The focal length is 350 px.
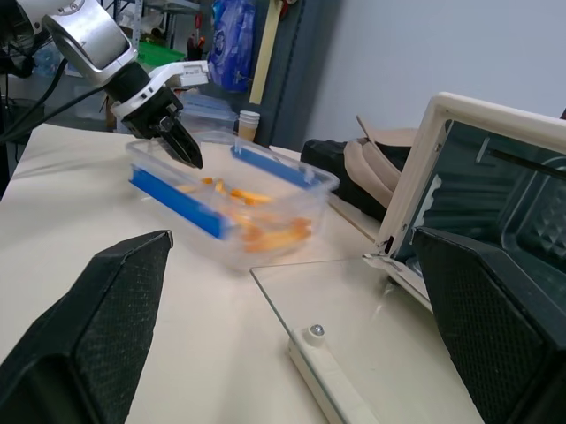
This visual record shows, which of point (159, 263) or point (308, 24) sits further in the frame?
point (308, 24)

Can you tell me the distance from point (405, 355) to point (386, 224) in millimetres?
129

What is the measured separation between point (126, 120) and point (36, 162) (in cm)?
16.9

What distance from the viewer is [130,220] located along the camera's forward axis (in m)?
0.36

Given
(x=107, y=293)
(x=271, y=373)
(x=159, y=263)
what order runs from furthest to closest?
(x=271, y=373), (x=159, y=263), (x=107, y=293)

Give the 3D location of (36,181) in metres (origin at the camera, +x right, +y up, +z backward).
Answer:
(-0.281, 0.034, -0.400)

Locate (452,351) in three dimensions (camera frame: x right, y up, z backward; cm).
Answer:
(4.0, -3.3, -8.1)

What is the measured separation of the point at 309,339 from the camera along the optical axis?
0.773ft

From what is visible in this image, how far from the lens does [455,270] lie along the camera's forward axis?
8.0 cm

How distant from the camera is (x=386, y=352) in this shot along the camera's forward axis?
0.26m

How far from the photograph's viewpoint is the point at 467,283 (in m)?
0.07

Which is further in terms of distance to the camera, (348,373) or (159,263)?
(348,373)

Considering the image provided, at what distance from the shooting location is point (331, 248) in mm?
403

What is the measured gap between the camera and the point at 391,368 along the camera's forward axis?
0.818 feet

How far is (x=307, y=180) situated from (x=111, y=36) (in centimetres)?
26.3

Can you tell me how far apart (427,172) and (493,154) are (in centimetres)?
8.7

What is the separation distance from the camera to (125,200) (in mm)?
403

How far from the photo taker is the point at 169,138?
39.0 cm

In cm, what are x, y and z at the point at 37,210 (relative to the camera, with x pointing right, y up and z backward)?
(-24.3, 0.0, -34.8)

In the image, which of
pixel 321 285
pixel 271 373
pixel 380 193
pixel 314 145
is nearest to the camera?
pixel 271 373

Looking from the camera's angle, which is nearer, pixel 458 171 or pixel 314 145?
pixel 458 171

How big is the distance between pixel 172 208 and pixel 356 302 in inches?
7.74

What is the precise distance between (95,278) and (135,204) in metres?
0.36
